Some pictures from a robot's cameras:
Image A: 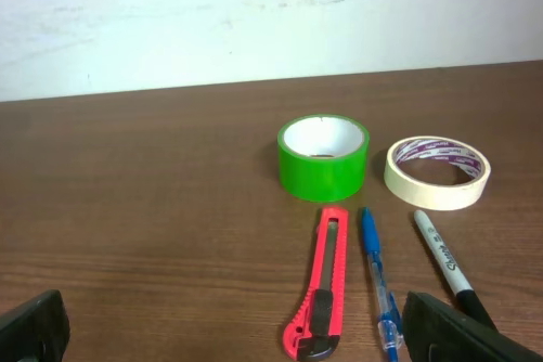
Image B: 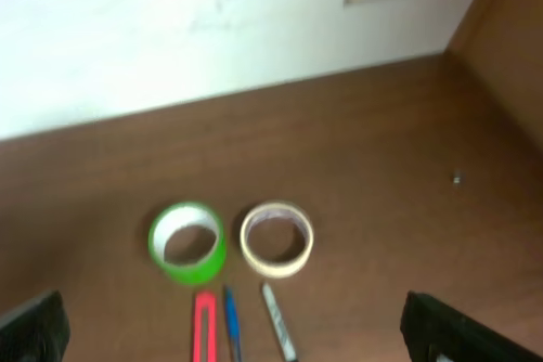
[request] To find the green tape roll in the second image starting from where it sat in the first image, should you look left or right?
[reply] left
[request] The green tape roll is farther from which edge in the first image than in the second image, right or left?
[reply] left
